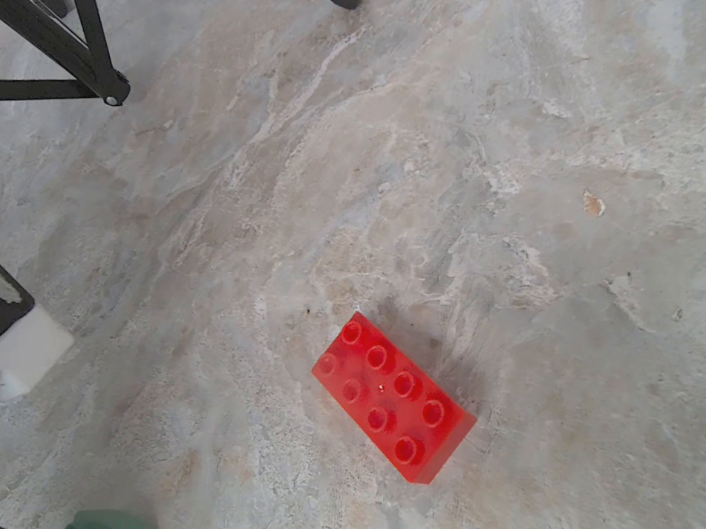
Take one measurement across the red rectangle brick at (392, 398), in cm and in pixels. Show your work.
Physical size ≈ 3.1 cm
Edges: (362, 431), (420, 368)
Size in pixels = sqrt((420 - 362)^2 + (431 - 368)^2) = 86 px
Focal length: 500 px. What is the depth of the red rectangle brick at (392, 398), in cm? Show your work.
Depth = focal length * physical size / size in pixels = 500 * 3.1 / 86 = 18.0 cm
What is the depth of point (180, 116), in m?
0.340
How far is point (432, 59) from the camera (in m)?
0.274
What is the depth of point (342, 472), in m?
0.215
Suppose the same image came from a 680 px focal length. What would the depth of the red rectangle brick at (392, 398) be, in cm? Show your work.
Depth = focal length * physical size / size in pixels = 680 * 3.1 / 86 = 24.5 cm
